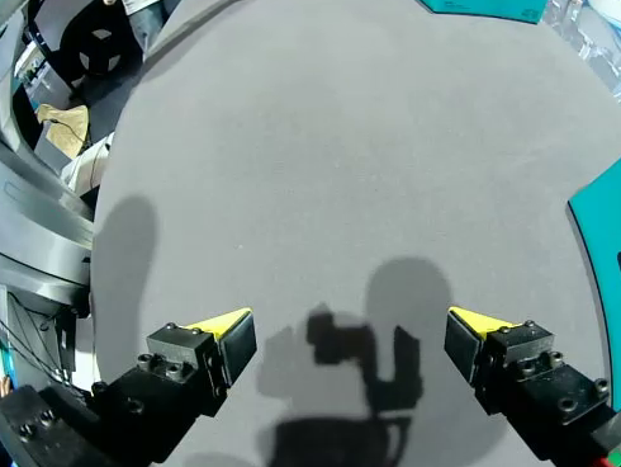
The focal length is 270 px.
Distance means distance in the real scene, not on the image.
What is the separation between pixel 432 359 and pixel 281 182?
216 millimetres

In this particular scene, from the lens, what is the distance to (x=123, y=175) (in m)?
0.32

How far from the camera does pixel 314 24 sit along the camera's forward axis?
359 mm

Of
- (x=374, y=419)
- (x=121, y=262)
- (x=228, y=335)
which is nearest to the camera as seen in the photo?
(x=228, y=335)

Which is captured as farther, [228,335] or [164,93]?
[164,93]

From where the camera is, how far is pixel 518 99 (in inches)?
9.73

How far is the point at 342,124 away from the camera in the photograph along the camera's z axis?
0.28 metres

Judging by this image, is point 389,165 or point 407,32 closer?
point 389,165

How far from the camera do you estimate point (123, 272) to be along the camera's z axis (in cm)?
27.0

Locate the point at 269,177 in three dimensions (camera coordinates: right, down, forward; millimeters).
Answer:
(-43, -57, 270)

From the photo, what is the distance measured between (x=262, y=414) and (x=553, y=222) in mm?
343

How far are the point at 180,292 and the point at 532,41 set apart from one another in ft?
2.32

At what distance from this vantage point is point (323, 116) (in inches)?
11.17

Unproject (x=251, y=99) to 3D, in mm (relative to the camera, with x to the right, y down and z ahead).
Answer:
(-82, -171, 315)

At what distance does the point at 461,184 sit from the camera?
22.9cm

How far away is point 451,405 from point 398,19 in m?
0.54

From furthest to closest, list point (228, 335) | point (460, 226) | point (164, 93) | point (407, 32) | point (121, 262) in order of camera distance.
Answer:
1. point (164, 93)
2. point (407, 32)
3. point (121, 262)
4. point (460, 226)
5. point (228, 335)

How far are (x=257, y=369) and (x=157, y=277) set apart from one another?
0.15 m

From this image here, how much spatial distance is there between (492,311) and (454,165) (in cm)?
14.9

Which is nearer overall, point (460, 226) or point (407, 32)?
point (460, 226)

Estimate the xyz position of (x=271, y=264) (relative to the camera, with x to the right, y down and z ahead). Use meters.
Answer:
(-0.035, 0.028, 0.241)

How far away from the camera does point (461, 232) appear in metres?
0.22

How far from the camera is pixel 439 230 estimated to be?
22.1 centimetres
